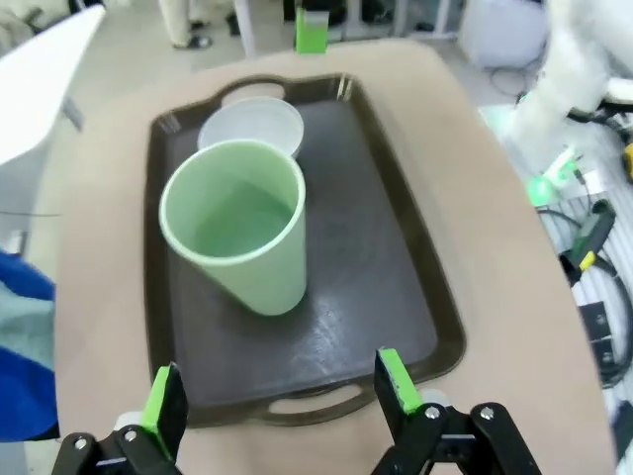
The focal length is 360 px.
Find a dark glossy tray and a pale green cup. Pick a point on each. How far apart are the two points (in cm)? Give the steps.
Dark glossy tray: at (379, 292), depth ~ 34.2 cm
Pale green cup: at (231, 217), depth ~ 28.9 cm
Difference across the image ~ 14.8 cm
Depth difference = 34.2 - 28.9 = 5.3 cm
Total distance = sqrt(difference across the image**2 + depth difference**2) = sqrt(14.8**2 + 5.3**2) = 15.7 cm
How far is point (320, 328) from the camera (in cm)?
33.0
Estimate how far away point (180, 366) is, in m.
0.322
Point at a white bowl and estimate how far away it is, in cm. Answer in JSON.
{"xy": [269, 121], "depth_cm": 40.7}
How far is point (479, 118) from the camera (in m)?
0.443
